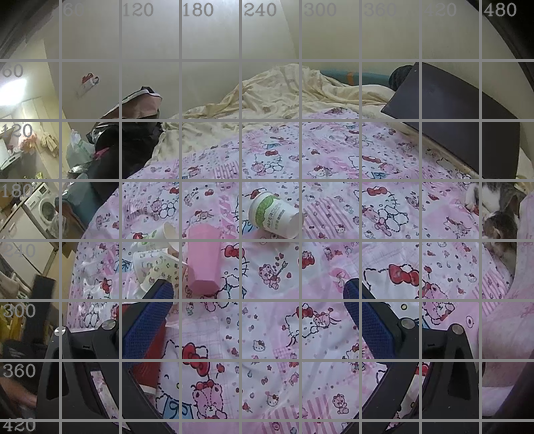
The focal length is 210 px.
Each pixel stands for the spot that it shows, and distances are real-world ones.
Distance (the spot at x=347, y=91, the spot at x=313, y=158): 627 millimeters
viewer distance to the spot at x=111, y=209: 545 millimeters
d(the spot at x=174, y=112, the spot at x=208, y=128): 558 millimeters
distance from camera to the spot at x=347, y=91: 819 millimeters
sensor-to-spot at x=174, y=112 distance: 1378 millimeters
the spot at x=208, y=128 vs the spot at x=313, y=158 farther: the spot at x=208, y=128
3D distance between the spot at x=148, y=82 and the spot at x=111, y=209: 1264 millimeters
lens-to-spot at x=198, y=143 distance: 975 millimeters
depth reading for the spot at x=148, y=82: 1153 millimeters
